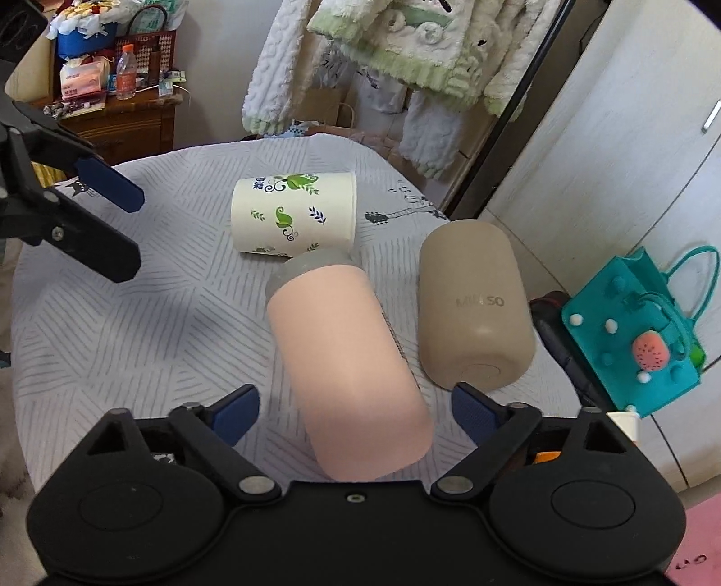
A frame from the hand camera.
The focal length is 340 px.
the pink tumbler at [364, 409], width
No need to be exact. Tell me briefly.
Close to 6 centimeters.
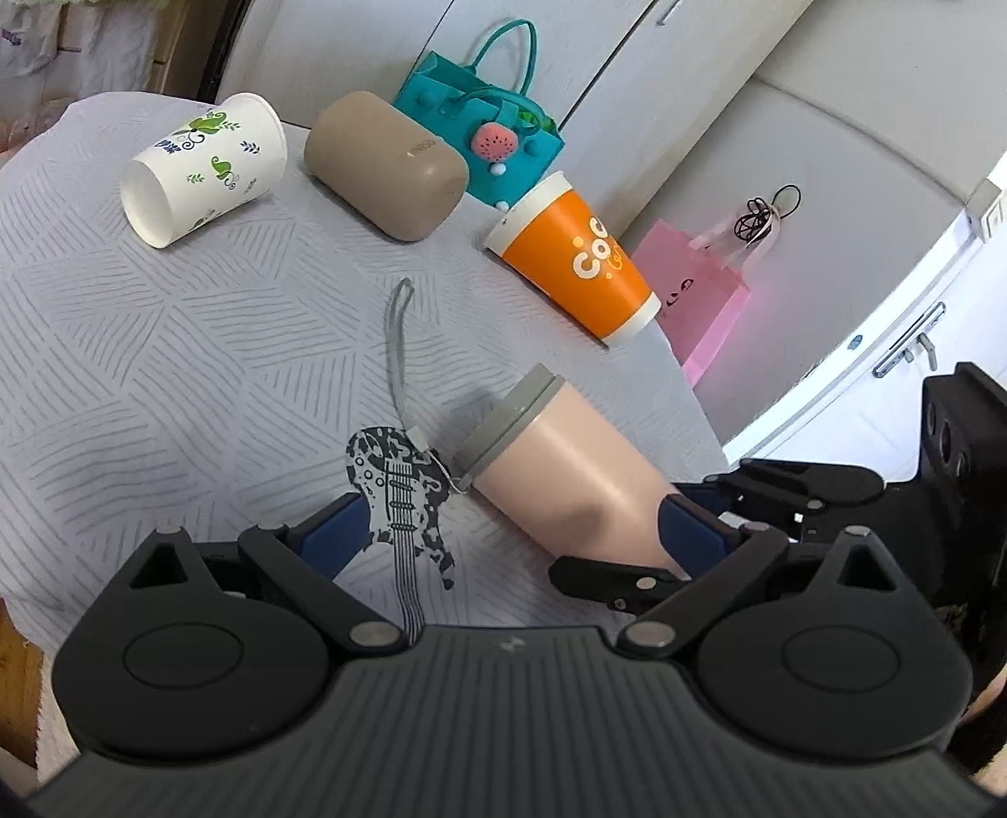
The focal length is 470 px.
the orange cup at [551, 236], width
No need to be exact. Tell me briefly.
Close to 7 centimeters.
